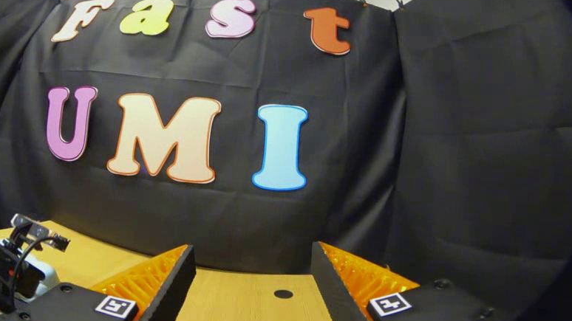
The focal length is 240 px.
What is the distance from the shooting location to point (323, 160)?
797mm

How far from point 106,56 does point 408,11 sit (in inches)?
54.34

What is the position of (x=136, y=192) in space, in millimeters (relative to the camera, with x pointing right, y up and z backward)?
(-481, -128, -658)

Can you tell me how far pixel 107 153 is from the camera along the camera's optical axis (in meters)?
0.621

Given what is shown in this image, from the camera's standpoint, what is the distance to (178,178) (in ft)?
2.280

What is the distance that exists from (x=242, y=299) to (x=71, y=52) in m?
1.232

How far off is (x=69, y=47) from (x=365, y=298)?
122.6 centimetres

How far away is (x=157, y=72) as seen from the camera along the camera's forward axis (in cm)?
68.2

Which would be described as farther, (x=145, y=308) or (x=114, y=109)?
(x=114, y=109)

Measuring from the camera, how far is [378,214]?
0.876 meters

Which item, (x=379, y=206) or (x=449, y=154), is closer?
(x=449, y=154)

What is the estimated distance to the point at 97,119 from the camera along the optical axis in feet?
2.006

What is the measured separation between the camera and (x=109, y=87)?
2.050ft

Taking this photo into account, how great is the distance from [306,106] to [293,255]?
23.35 inches

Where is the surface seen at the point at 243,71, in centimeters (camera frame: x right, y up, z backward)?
(-14.4, 35.2, -77.0)

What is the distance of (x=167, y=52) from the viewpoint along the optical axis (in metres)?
0.699

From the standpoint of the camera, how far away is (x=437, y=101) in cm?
73.1

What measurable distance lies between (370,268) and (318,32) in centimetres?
98.7

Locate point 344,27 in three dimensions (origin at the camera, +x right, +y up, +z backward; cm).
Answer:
(28.2, 65.3, -87.6)

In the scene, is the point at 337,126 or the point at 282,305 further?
the point at 337,126

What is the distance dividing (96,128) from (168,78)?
32.6 cm
